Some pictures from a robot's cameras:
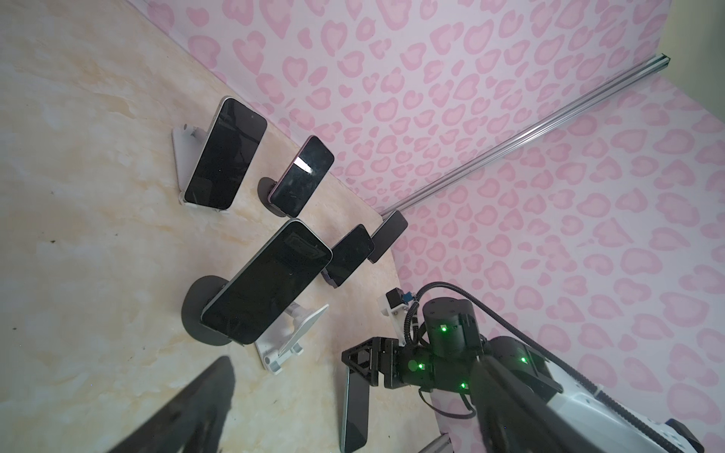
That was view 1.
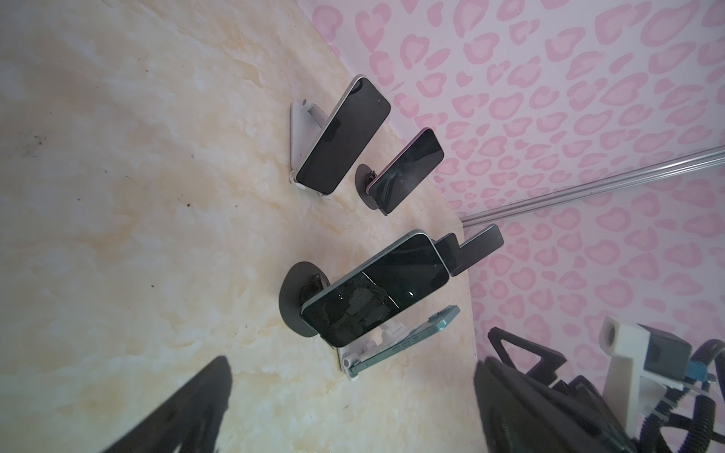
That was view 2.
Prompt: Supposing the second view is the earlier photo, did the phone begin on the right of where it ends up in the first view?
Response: yes

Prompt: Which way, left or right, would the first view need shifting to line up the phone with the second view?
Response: right

